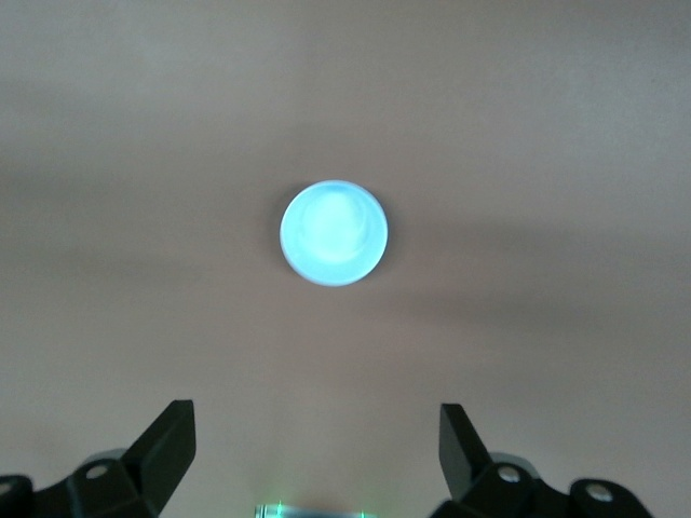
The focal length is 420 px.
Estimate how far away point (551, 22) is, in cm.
44.1
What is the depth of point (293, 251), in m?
0.493
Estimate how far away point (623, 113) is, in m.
0.470
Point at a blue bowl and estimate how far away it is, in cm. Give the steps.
Location: (335, 231)
Edges: (280, 233), (387, 233)
Span in the image = 387 - 280 = 107 px
Physical span ≈ 12.2 cm
Distance = focal length * physical span / span in the image = 420 * 12.2 / 107 = 47.9 cm
